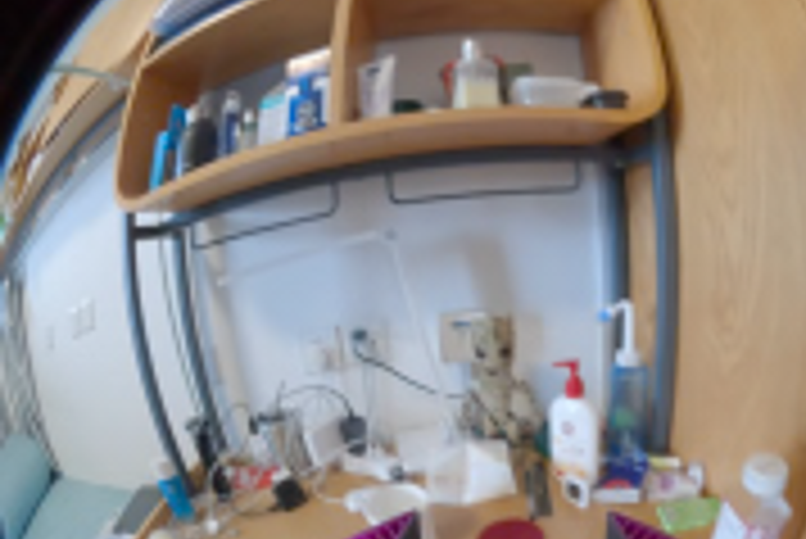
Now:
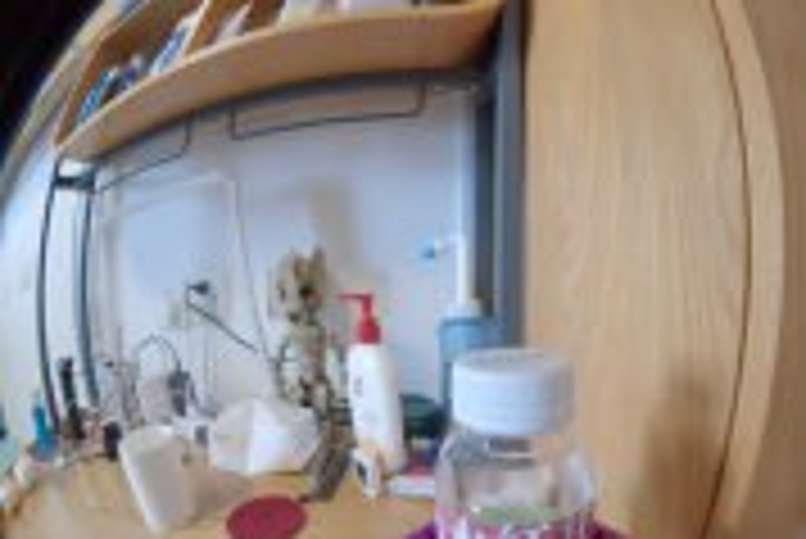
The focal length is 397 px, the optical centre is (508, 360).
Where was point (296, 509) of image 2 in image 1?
[531, 527]
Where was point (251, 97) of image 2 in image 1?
[407, 161]
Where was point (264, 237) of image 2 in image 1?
[423, 287]
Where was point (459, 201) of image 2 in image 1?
[596, 250]
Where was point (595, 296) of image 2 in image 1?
[751, 377]
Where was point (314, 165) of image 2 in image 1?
[464, 219]
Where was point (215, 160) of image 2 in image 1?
[350, 210]
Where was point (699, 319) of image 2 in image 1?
out of view
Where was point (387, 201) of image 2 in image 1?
[536, 252]
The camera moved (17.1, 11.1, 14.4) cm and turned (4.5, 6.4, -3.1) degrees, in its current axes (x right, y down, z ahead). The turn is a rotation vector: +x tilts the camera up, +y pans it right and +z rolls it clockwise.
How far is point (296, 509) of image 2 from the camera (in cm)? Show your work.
Same point in image 1: (531, 527)
Lens distortion: too large to triangulate
Depth by eye ≈ 32.8 cm
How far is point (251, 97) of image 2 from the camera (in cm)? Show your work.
Same point in image 1: (407, 161)
Lens distortion: too large to triangulate
Depth by eye ≈ 35.9 cm
